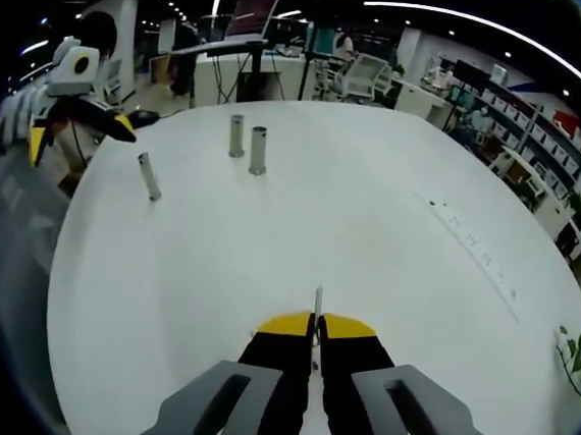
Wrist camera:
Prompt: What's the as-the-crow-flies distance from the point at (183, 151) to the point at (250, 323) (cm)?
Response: 30 cm

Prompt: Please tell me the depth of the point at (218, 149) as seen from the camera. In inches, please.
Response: 13 in

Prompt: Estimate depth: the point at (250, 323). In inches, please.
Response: 6 in

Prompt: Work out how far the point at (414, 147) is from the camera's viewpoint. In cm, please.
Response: 48 cm

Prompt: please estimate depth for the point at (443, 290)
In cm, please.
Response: 19 cm

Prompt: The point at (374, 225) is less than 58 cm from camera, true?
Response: yep

